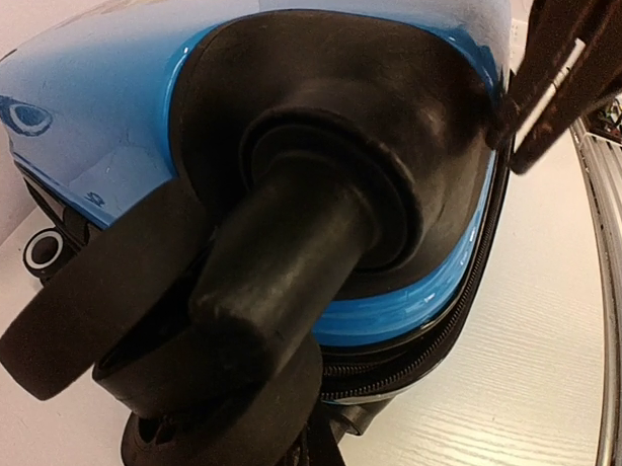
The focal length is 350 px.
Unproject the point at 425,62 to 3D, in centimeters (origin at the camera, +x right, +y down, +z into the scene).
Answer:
(2.4, -3.5, 6.3)

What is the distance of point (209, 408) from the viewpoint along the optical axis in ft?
0.172

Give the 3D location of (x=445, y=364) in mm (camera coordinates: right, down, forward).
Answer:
(104, 101, 240)

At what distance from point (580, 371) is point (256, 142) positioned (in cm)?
31.6

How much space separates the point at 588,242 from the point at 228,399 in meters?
0.411

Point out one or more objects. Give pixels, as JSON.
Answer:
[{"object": "blue shell", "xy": [84, 125]}]

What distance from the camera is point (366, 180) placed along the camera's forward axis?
0.058 metres

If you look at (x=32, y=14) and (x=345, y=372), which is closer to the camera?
(x=345, y=372)

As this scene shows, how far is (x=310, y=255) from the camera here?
0.053 meters

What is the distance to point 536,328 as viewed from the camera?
249 millimetres

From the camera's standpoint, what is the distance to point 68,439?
7.96 inches

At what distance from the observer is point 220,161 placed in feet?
0.255

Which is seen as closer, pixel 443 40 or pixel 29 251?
pixel 443 40

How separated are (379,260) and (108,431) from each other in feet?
0.889

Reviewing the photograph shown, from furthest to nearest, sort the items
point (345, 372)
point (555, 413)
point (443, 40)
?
point (555, 413), point (345, 372), point (443, 40)

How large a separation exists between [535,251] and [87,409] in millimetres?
443

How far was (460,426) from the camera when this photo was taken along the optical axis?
20.7cm

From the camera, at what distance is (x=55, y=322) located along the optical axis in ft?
0.133
